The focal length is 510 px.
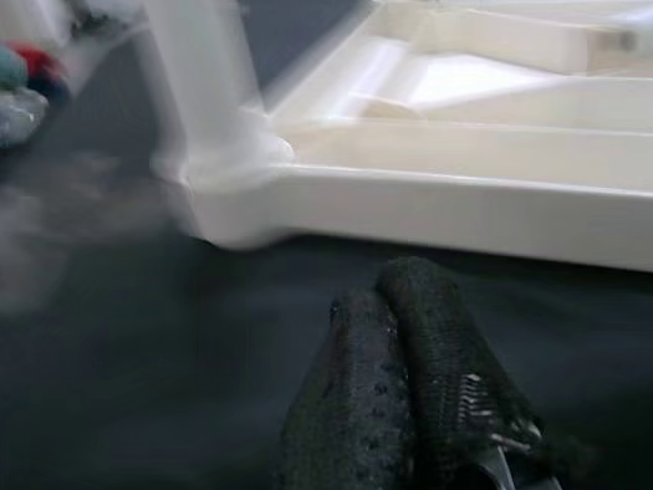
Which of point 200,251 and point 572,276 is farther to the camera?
point 200,251

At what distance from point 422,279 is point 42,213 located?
0.32 metres

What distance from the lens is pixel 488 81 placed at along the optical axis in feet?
1.13

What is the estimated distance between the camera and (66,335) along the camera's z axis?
0.778 ft

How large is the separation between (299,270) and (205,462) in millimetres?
95

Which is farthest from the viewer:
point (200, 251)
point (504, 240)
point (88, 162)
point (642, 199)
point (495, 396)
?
point (88, 162)

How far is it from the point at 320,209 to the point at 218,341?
78mm

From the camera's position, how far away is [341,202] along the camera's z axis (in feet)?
0.78

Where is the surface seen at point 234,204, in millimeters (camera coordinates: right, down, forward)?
(-44, -20, 249)

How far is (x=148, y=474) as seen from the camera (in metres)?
0.17

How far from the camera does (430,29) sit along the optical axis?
1.299ft

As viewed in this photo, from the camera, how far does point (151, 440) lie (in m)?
0.18

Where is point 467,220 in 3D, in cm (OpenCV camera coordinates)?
(6.0, -1.0, 21.1)

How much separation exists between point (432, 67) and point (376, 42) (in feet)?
0.15

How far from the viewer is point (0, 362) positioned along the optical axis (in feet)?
0.76

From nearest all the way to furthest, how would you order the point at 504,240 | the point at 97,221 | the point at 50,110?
the point at 504,240, the point at 97,221, the point at 50,110

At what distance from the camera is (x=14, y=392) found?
0.704ft

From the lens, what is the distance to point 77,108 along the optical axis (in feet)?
1.55

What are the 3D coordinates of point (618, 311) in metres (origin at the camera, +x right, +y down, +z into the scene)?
(0.114, 0.026, 0.190)

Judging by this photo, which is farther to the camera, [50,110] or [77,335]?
[50,110]

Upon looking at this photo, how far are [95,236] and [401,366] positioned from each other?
0.894 ft

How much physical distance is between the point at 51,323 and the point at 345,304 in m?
0.21

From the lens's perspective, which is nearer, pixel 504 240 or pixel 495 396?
pixel 495 396
